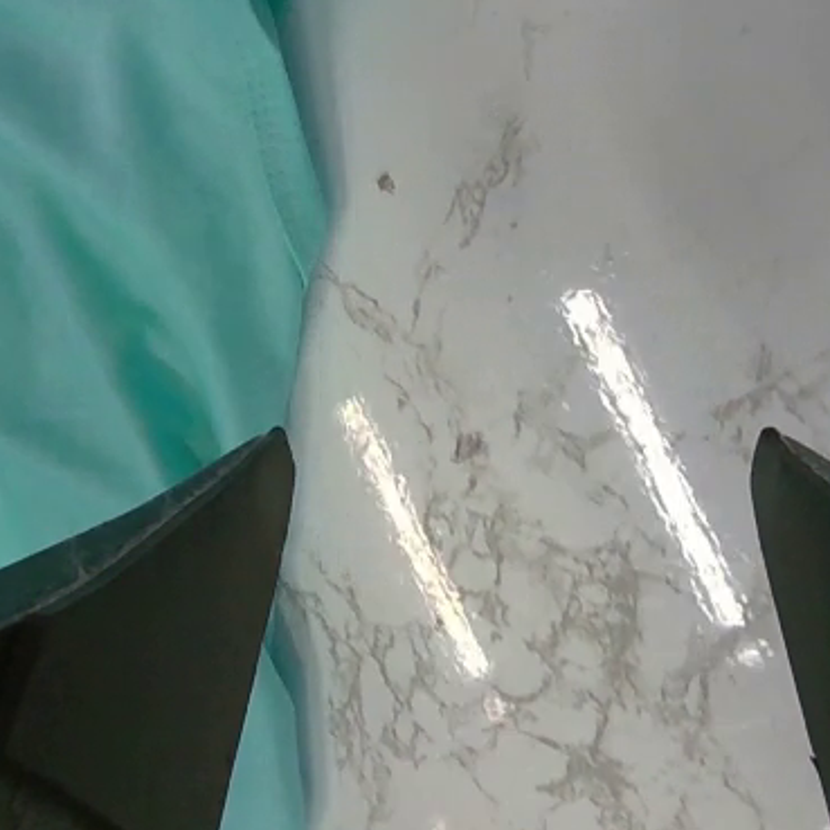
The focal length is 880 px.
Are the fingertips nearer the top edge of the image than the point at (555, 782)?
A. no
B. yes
B.
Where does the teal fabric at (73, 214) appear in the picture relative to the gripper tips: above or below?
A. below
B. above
B.
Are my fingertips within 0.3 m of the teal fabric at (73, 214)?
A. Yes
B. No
A.
